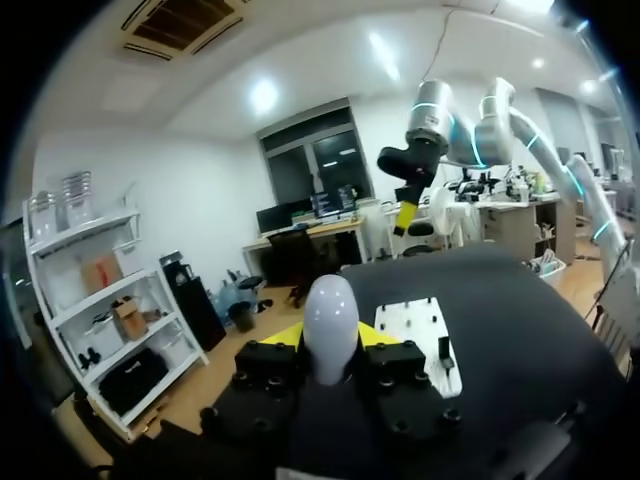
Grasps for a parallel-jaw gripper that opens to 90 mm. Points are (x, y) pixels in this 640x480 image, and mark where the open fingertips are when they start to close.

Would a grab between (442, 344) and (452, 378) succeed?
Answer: Yes

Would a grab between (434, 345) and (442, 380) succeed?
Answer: No

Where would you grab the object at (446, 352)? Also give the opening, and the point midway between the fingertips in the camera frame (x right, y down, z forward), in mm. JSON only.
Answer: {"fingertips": [[427, 354], [460, 351]], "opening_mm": 61, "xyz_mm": [198, 189, 291]}

